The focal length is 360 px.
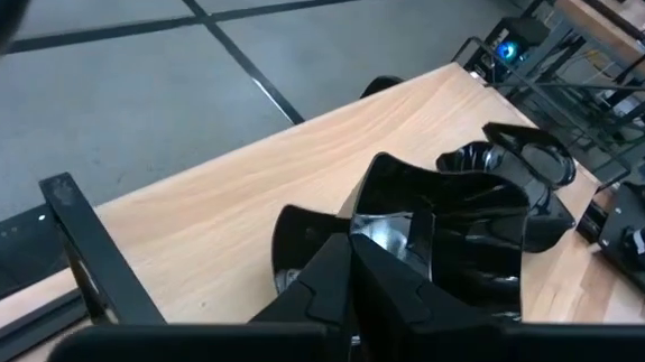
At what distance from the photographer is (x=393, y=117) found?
0.31m

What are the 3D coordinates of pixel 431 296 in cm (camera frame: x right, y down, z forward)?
(2.0, 2.1, 6.7)

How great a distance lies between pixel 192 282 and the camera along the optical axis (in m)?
0.17

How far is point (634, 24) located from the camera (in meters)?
1.51

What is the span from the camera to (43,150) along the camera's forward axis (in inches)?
44.73

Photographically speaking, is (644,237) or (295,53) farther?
(295,53)

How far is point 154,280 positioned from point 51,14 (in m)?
1.83

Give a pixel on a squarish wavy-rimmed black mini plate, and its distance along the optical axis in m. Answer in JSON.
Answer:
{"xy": [461, 242], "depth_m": 0.140}

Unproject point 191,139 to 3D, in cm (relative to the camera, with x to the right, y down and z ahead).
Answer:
(-49.7, -15.7, 137.1)

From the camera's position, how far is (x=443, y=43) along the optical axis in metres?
2.71

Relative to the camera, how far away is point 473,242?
0.457ft

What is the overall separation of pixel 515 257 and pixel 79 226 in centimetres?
17.3

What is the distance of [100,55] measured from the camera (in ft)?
4.76

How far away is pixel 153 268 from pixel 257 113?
146.4 centimetres

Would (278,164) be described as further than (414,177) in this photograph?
Yes

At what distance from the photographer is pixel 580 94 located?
233.9 centimetres

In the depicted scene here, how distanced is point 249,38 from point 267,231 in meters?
1.87

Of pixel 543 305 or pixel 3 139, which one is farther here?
pixel 3 139
